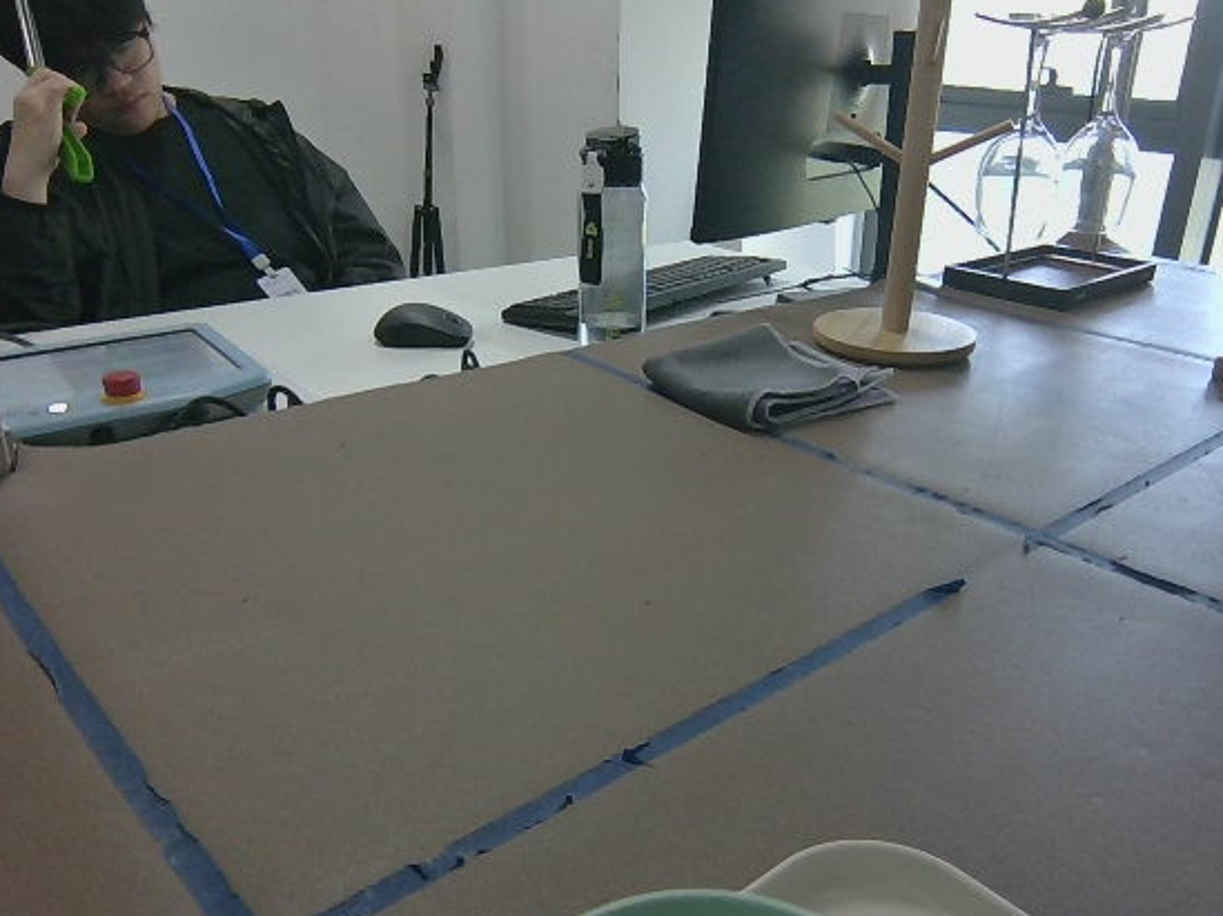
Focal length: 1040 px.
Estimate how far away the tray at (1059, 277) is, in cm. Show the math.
Real span ≈ 17.4 cm
Edge pixels: (958, 263), (1132, 288)
Apparent span = sqrt((1132 - 958)^2 + (288 - 263)^2) = 176 px
Depth = focal length * real span / apparent span = 1040 * 17.4 / 176 = 102.8 cm
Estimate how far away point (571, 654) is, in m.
0.407
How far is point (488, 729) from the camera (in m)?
0.361
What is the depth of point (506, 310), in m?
1.241
